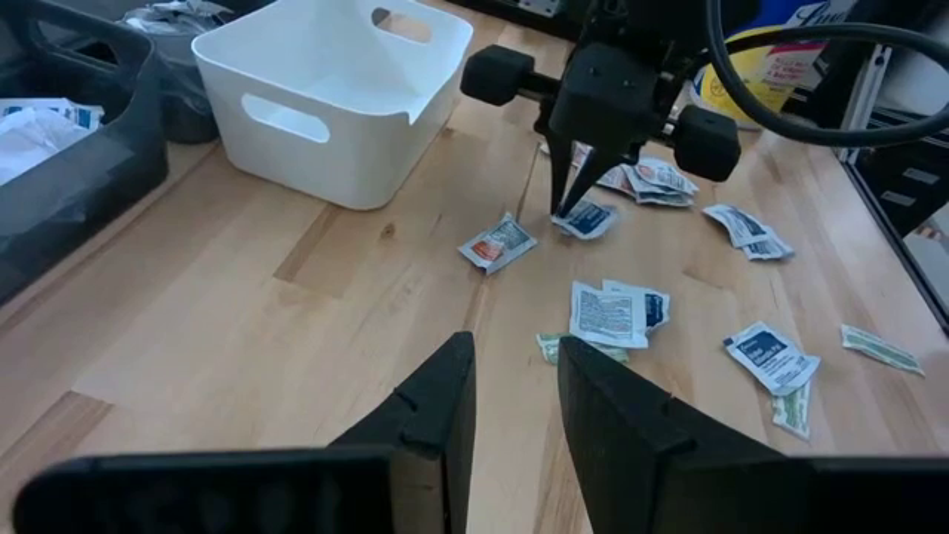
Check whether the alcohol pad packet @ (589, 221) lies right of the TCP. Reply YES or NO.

YES

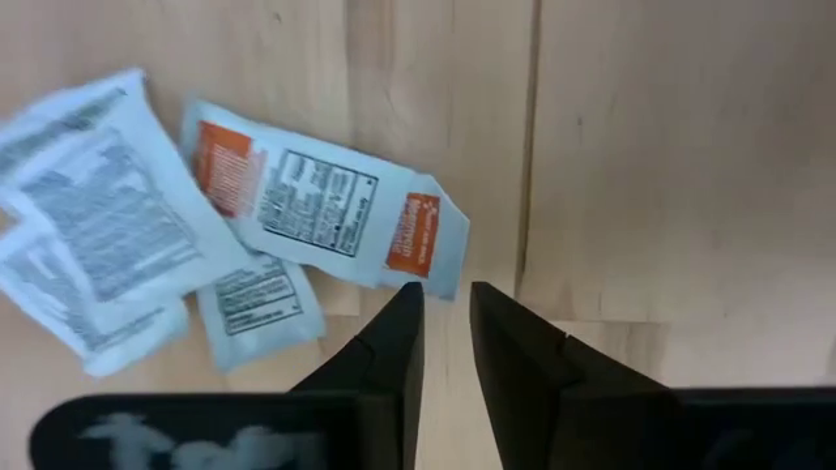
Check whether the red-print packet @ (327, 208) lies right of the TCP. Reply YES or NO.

NO

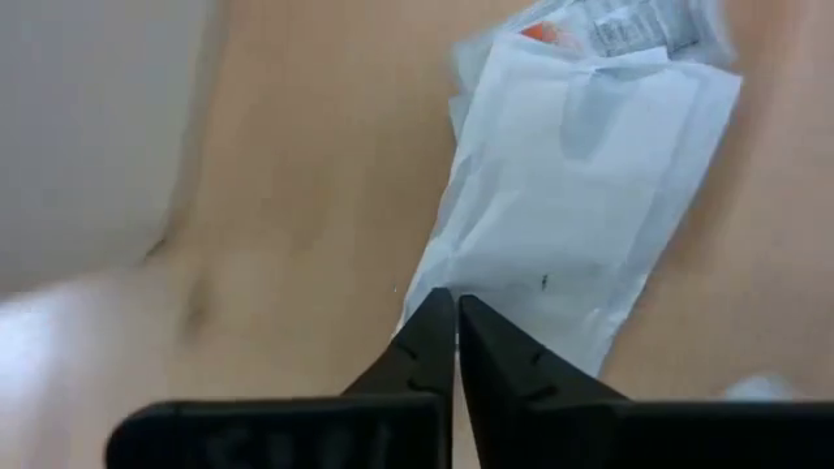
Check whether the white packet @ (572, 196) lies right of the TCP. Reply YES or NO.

YES

